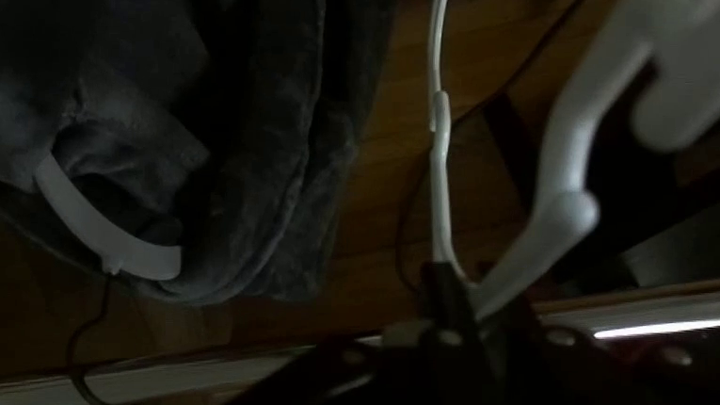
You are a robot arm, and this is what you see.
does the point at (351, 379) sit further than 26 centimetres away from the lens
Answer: no
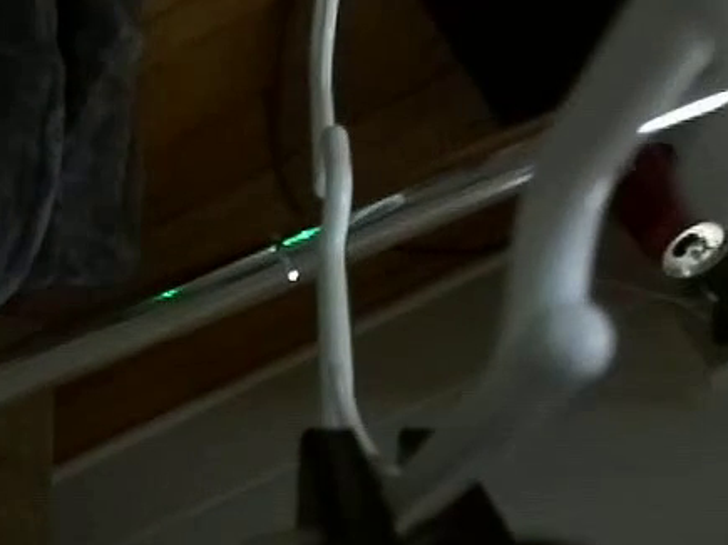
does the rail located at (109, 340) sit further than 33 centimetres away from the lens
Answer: yes
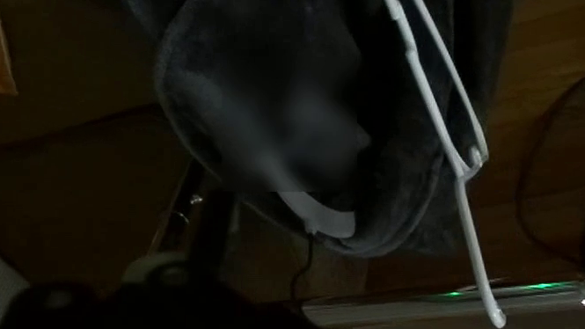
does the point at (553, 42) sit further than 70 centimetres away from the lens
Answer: yes
